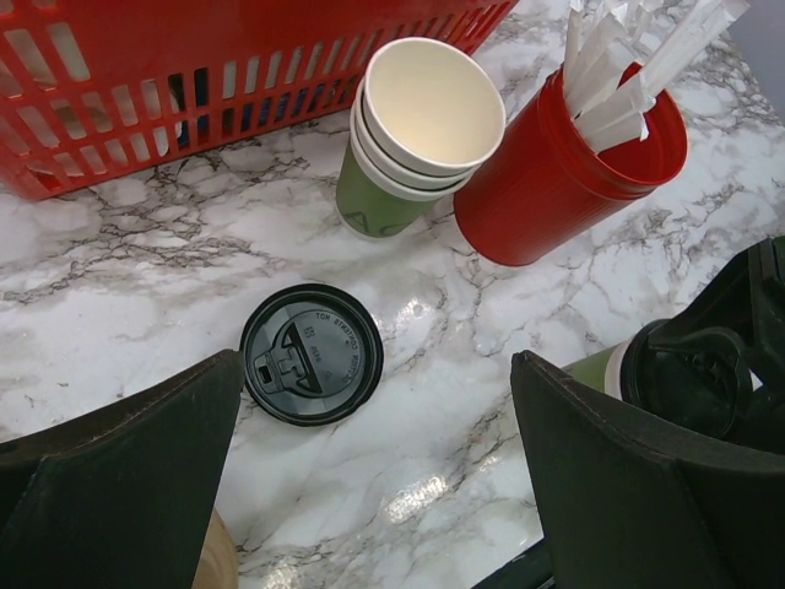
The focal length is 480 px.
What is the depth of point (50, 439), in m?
0.080
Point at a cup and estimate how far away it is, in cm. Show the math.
Pixel: (432, 104)
Endpoints: (362, 84), (503, 131)
Apparent size = √((503 − 362)² + (131 − 84)²) = 149 px
Physical size ≈ 8.8 cm
Distance from the camera = focal length × physical size / apparent size = 480 × 8.8 / 149 = 28.3 cm
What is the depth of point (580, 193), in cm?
32.0
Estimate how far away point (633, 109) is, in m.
0.235
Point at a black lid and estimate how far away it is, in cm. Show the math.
Pixel: (312, 350)
Endpoints: (302, 284), (323, 424)
Apparent size = √((323 − 302)² + (424 − 284)²) = 142 px
Physical size ≈ 9.1 cm
Distance from the camera = focal length × physical size / apparent size = 480 × 9.1 / 142 = 30.8 cm
